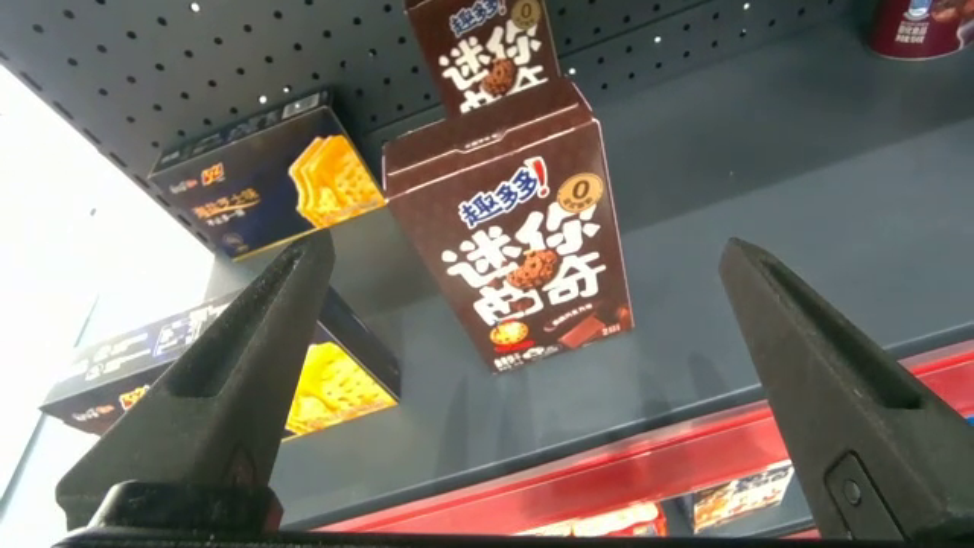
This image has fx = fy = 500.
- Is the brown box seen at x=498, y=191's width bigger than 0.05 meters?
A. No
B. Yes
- B
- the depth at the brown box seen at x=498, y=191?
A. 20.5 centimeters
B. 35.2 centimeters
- A
